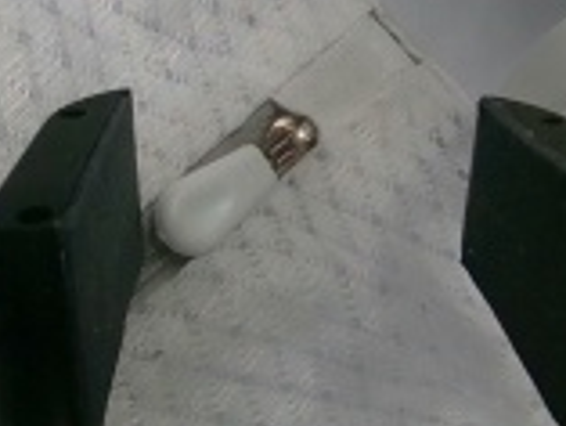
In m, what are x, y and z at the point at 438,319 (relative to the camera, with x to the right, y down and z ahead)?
(0.028, 0.019, 0.144)

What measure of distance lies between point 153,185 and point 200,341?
0.081 feet

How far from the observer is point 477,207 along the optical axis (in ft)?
0.363

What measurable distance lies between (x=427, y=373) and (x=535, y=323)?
0.047 m

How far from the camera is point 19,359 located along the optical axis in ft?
0.244

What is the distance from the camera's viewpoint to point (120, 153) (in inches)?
3.64

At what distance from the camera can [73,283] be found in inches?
2.85

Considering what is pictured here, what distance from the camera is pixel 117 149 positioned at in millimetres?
90

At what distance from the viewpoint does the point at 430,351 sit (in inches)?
5.56

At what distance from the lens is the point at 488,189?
106mm

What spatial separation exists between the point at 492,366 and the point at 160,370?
0.066 metres

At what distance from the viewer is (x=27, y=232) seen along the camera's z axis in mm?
71

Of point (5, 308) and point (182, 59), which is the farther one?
point (182, 59)

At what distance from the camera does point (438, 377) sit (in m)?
0.140

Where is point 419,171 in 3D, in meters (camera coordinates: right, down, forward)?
(0.025, -0.008, 0.148)

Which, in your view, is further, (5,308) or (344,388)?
(344,388)

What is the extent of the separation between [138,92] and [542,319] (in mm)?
68

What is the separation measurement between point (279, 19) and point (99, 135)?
0.060 metres

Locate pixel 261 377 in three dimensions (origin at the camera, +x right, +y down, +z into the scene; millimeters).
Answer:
(-4, 25, 123)

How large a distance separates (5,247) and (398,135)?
9.1cm

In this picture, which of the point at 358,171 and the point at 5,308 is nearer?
the point at 5,308
